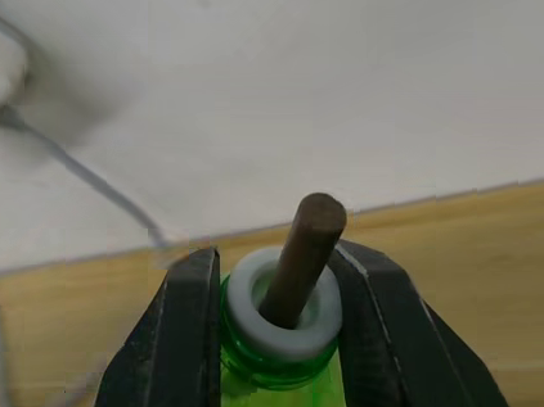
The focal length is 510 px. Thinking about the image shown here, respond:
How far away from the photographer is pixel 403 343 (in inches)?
2.68

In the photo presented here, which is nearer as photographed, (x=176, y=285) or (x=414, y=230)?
(x=176, y=285)

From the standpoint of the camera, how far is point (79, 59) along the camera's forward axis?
8.93 inches

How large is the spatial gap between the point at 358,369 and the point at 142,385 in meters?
0.03

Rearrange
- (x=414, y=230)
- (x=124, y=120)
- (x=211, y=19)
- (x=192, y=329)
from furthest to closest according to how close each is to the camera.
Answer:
(x=414, y=230) > (x=124, y=120) > (x=211, y=19) > (x=192, y=329)

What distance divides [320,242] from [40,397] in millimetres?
357

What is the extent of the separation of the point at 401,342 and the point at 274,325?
0.92 inches

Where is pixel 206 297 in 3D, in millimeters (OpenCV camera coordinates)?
(-10, 14, 75)

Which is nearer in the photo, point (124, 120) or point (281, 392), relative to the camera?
point (281, 392)

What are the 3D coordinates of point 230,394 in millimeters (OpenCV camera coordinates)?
(-7, 33, 86)

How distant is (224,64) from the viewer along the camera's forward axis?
0.759 feet

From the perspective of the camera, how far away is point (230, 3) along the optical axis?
8.05 inches

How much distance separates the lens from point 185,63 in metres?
0.23

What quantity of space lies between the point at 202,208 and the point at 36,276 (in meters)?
0.19

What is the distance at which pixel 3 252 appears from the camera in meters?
0.40

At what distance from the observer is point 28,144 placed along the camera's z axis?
277 millimetres

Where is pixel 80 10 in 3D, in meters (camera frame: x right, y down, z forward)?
(-0.081, -0.082, 0.205)

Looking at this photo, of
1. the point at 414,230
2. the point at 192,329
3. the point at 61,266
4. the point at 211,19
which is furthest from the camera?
the point at 61,266

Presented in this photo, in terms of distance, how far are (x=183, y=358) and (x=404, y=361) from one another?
0.094 feet

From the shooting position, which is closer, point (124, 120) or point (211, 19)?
point (211, 19)

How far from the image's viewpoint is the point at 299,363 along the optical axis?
81 millimetres

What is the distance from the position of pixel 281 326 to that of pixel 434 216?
247mm

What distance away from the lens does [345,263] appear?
0.09 metres
